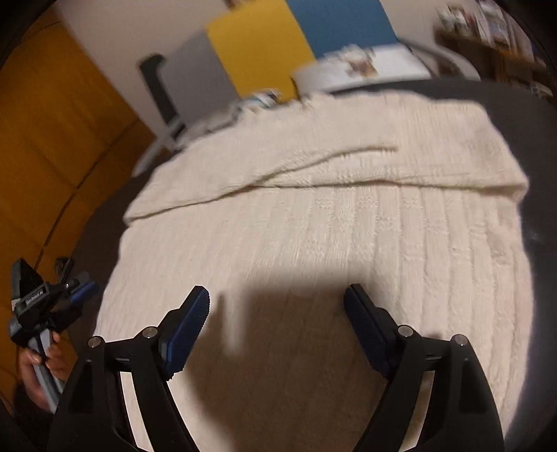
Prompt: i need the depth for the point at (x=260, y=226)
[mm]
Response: 170 millimetres

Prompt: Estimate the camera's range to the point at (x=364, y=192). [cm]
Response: 14.7 centimetres

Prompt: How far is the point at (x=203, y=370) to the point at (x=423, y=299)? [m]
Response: 0.143 metres

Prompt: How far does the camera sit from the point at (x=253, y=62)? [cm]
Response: 69.6 centimetres

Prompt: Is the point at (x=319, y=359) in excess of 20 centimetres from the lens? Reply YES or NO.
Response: NO

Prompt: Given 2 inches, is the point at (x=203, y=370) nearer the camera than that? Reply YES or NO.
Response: NO

